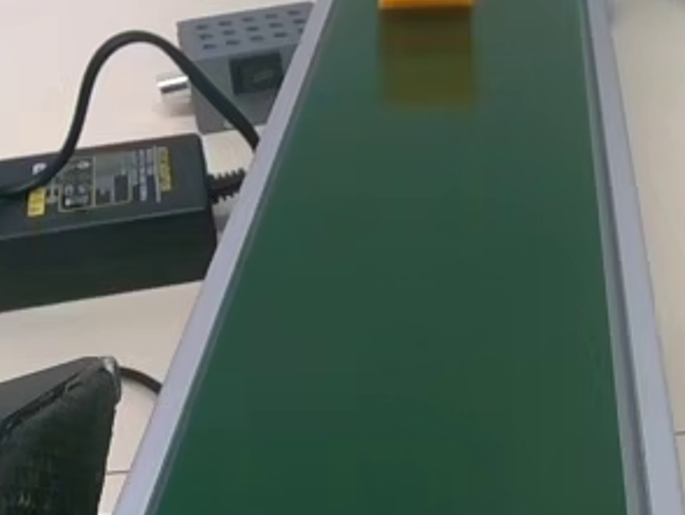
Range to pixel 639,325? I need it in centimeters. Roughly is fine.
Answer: 19 centimeters.
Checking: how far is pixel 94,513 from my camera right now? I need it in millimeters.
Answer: It's roughly 94 millimeters from the lens.
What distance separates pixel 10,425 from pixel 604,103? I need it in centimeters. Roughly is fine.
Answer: They're about 22 centimeters apart.
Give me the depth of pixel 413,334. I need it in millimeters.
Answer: Roughly 194 millimeters.
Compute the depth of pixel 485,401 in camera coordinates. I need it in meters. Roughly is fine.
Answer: About 0.18 meters from the camera.
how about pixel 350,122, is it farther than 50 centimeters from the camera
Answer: Nope
